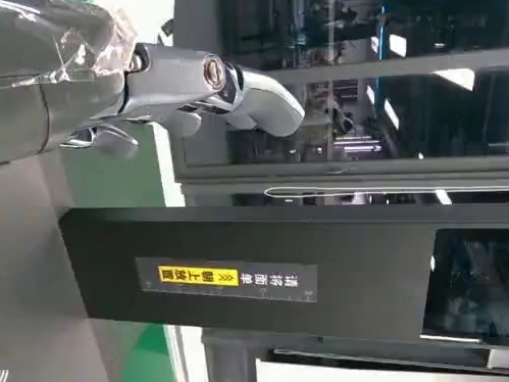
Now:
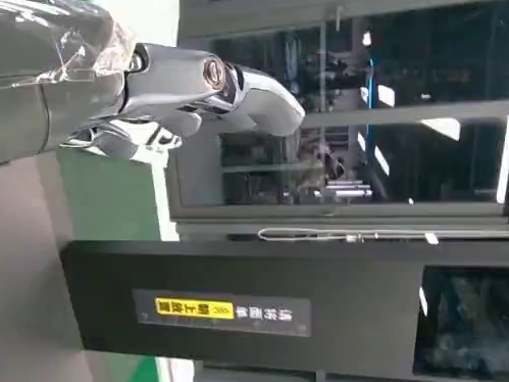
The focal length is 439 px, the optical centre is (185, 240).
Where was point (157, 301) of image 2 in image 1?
[160, 269]
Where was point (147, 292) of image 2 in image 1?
[150, 260]
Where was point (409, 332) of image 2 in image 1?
[418, 297]
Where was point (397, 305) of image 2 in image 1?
[405, 271]
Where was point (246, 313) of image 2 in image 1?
[251, 279]
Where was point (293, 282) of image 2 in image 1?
[299, 248]
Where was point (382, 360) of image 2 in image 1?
[389, 325]
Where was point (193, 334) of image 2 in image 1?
[198, 301]
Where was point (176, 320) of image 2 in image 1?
[181, 287]
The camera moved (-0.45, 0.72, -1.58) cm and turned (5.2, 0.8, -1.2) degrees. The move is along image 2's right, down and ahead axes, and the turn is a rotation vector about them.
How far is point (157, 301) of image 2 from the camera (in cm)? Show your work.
In image 1: (160, 269)
Lens distortion: small
With the camera's turn undone = (160, 269) rotated by (-5.2, -0.8, 1.2) degrees = (153, 309)
Parallax in y = 309 - 301 = 8 px, too small to triangulate
Depth by eye ≈ 53.8 cm
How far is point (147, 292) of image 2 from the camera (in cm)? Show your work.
In image 1: (150, 260)
Lens distortion: small
With the camera's turn undone = (150, 260) rotated by (-5.2, -0.8, 1.2) degrees = (143, 299)
Parallax in y = 299 - 292 = 7 px, too small to triangulate
Depth by eye ≈ 53.7 cm
